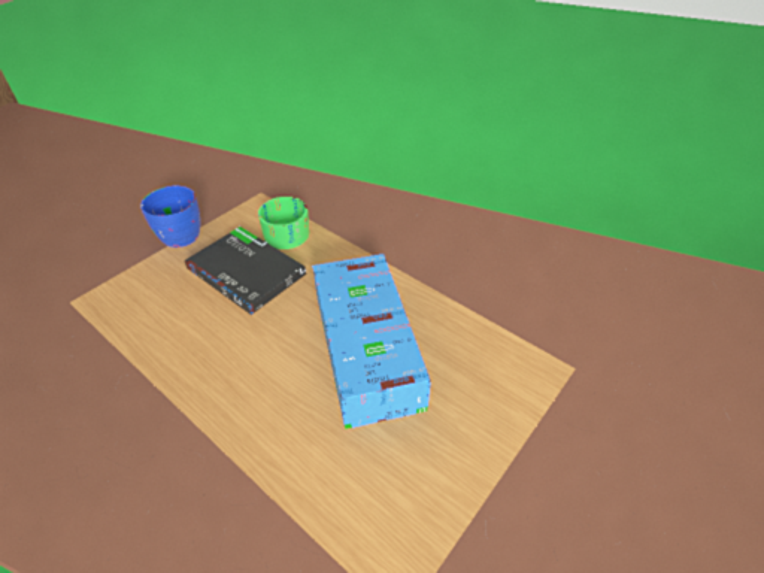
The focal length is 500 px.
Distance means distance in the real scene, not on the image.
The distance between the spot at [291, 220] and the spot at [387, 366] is 0.304 m.
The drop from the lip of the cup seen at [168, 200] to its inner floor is 0.051 m.
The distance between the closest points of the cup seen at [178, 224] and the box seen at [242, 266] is 0.031 m.
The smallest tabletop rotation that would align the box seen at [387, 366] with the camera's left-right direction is 76°.
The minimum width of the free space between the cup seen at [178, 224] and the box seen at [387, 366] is 0.188 m.
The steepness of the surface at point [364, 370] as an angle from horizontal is 0°.
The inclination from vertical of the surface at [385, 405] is 0°.
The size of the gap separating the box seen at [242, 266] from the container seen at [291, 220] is 0.007 m.
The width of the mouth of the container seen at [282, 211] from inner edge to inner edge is 0.056 m.
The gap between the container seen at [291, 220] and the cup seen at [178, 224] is 0.076 m.
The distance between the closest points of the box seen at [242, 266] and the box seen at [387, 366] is 0.037 m.
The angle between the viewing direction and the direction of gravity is 45°.
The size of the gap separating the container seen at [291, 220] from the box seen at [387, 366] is 0.095 m.
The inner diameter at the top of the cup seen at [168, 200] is 0.062 m.
